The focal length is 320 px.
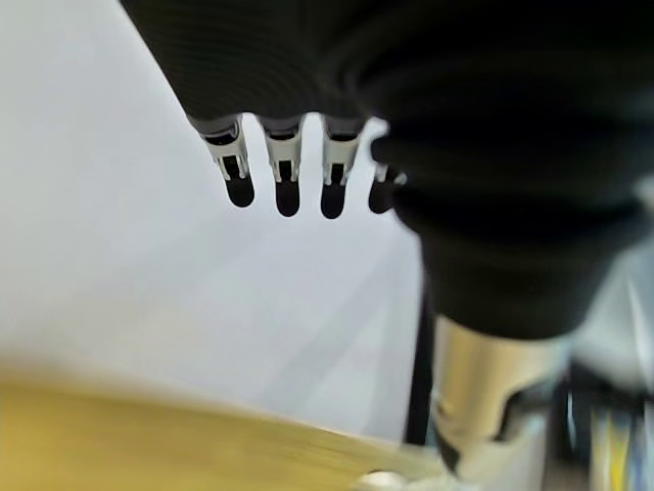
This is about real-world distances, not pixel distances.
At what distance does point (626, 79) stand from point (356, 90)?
37 millimetres

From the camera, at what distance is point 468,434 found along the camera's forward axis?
95mm

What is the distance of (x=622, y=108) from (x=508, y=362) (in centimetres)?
5.4

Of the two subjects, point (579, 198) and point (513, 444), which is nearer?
point (579, 198)

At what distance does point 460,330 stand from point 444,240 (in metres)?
0.02

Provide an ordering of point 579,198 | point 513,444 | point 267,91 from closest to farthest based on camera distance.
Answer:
point 579,198, point 267,91, point 513,444

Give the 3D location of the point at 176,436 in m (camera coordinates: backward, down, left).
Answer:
(-0.169, 0.091, 0.084)

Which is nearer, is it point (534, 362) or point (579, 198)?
point (579, 198)

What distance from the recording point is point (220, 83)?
67 millimetres

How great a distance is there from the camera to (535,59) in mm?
39

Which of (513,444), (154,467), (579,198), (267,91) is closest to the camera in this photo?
(579,198)

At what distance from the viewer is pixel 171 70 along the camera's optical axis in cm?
6.4

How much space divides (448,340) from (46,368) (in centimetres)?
21.1

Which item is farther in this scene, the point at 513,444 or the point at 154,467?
the point at 154,467

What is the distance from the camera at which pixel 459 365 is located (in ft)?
0.26

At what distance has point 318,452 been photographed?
20.2cm

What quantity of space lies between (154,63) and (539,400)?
1.031ft

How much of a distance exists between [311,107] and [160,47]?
30 millimetres

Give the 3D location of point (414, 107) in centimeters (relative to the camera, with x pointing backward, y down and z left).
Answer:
(-5.1, -2.5, -1.3)

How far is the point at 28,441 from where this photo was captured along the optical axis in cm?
14.0

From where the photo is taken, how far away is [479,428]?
9.1 centimetres

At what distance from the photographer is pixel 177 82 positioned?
2.64 inches

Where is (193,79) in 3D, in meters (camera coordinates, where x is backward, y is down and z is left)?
(-0.066, -0.039, 0.029)
